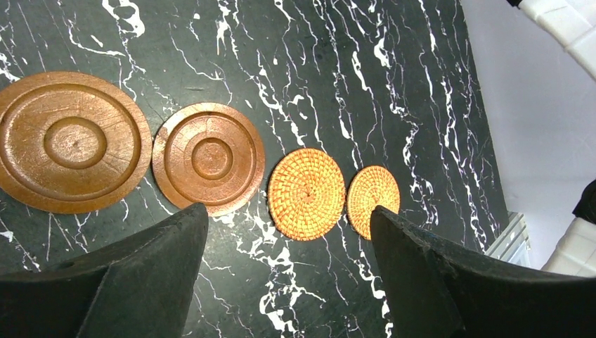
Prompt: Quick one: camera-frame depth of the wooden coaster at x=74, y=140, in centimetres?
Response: Close to 23.5 cm.

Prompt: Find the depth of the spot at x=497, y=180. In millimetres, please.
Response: It's about 601 mm away.

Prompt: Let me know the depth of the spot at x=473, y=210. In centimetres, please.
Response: Around 55.6 cm.

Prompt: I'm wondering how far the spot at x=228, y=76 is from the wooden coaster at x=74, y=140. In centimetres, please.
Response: I'd say 14.7 cm.

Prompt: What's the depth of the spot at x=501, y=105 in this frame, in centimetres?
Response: I'd estimate 57.5 cm.

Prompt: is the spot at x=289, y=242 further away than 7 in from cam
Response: yes

